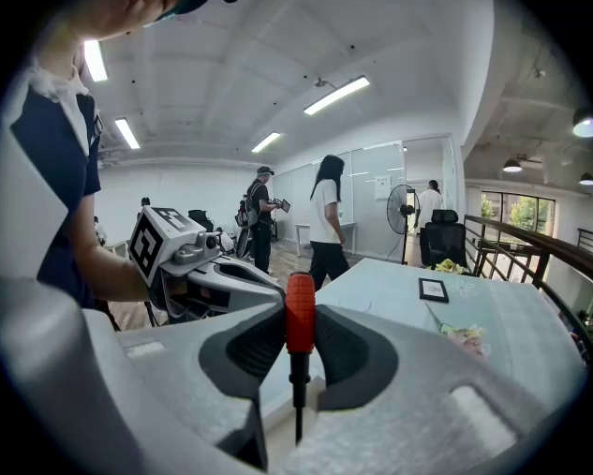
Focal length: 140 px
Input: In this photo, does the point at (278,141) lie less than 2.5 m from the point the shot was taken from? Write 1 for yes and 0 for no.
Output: 0
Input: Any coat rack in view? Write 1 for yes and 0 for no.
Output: 0
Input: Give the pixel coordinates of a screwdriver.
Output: (299,325)
